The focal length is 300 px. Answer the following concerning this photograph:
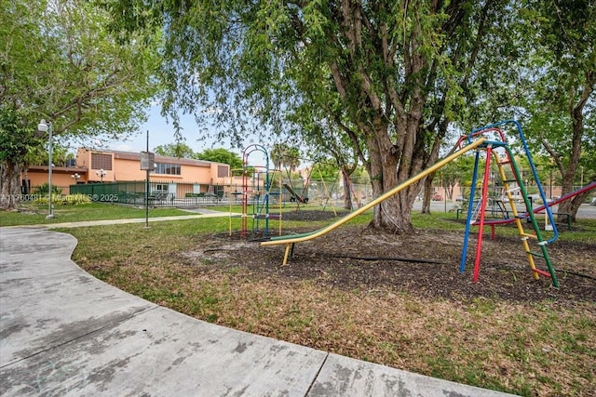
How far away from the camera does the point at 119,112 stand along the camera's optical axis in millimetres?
16891

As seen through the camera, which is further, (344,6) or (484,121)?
(484,121)

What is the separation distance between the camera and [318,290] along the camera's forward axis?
3.41 m

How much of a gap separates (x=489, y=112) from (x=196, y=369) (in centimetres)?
999

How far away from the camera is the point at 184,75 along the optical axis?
6543mm

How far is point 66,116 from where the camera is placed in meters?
15.7

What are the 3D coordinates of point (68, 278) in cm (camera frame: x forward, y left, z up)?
(362, 275, -96)

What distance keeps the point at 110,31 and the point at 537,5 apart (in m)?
7.74

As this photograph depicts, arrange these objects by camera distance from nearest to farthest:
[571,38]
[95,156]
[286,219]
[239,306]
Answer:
[239,306]
[571,38]
[286,219]
[95,156]

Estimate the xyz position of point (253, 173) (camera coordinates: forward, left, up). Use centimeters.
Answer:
(798, 117, 66)

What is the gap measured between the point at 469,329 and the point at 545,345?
49 centimetres

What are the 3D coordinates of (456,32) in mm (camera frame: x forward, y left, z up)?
(5309, -2792, 2931)

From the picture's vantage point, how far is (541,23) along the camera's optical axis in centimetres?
450

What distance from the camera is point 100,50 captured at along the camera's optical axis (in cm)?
1382

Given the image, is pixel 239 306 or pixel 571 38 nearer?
pixel 239 306

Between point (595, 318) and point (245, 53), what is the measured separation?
589cm

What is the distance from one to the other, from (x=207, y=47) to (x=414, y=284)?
5347mm

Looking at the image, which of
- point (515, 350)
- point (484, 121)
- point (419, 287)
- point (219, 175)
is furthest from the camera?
point (219, 175)

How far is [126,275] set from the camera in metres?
3.91

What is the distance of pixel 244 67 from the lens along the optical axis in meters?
5.75

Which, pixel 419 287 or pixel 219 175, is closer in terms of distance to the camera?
pixel 419 287

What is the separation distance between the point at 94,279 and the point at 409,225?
613cm

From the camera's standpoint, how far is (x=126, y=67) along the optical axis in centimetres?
1421
